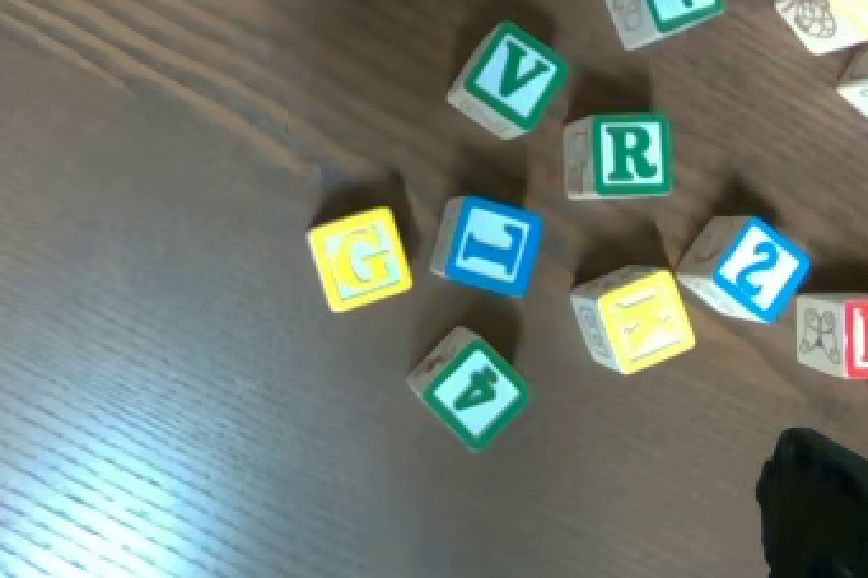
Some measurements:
Input: I need to know whether the blue-edged block at (492, 235) is less than 30 cm from the hand's fingertips. (Y/N)
Output: Y
Input: Estimate the distance between the fingertips and the yellow cube at (355, 245). Give it in centimetres.
Output: 19.2 cm
